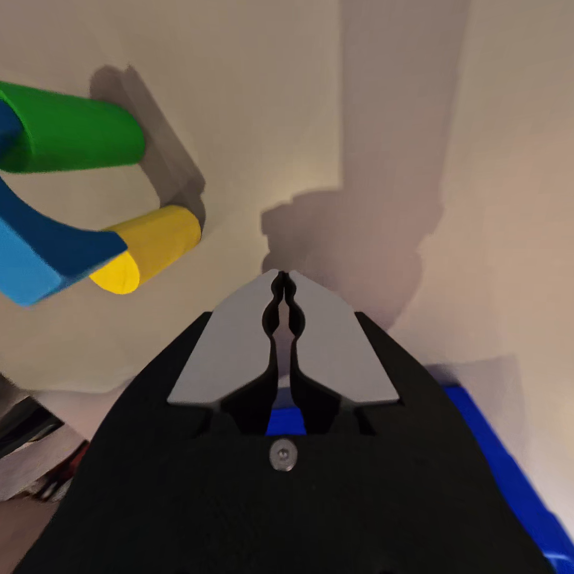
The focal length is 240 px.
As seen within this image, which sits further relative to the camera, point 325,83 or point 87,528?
point 325,83

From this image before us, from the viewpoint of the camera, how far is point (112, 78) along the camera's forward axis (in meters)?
0.127

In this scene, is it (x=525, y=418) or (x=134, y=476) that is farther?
(x=525, y=418)

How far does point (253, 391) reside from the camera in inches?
2.67

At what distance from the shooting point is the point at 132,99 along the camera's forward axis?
0.427 feet

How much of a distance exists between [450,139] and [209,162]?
12.5 centimetres

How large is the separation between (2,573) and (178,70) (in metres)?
0.547

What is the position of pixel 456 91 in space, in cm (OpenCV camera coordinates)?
(7.5, -8.6, 10.6)

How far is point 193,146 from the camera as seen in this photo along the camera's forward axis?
0.137 metres

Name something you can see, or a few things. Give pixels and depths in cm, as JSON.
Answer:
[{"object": "blue arch block", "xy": [46, 242], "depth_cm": 7.7}, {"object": "table", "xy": [310, 93], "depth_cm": 11.6}]

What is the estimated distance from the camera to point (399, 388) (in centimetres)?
6.8

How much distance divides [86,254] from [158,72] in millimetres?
104

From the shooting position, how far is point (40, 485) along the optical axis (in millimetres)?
1493

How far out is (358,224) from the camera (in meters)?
0.141

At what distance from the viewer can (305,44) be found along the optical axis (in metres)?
0.108

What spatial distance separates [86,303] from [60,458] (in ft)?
6.139

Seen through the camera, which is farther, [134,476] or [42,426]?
[42,426]

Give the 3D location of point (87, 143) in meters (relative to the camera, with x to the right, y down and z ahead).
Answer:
(-0.089, -0.064, 0.107)
